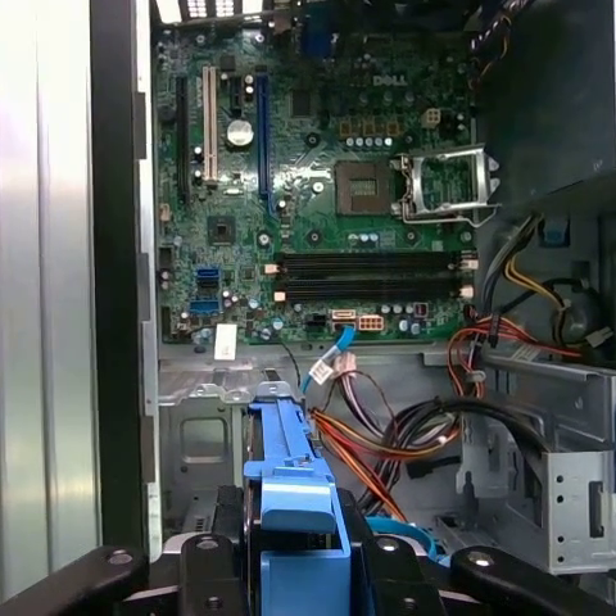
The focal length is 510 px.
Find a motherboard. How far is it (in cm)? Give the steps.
Pixel: (286, 240)
Edge pixels: (313, 53), (316, 340)
Span in pixels = sqrt((316 - 313)^2 + (340 - 53)^2) = 287 px
Actual span ≈ 22.2 cm
Depth = focal length * actual span / span in pixels = 510 * 22.2 / 287 = 39.4 cm
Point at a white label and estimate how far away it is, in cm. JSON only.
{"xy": [226, 330], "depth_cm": 33.5}
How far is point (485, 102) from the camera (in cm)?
38.4
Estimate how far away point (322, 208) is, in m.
0.392
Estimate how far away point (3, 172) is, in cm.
40.3
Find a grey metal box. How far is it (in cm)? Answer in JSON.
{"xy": [571, 103], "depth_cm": 28.6}
